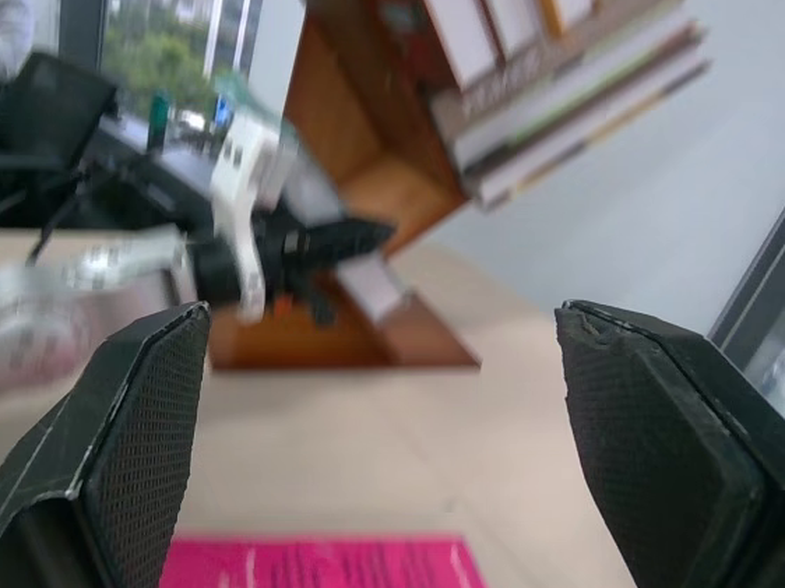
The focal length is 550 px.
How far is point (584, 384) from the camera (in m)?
0.090
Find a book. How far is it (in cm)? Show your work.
Position in the image: (495, 186)
Opposite edges: (474, 197), (703, 55)
Apparent span = sqrt((703 - 474)^2 + (197 - 55)^2) = 269 px
True span: about 23.0 cm
Distance from the camera = focal length * true span / apparent span = 550 * 23.0 / 269 = 47.0 cm
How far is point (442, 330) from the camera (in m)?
0.611
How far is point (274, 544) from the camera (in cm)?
30.9
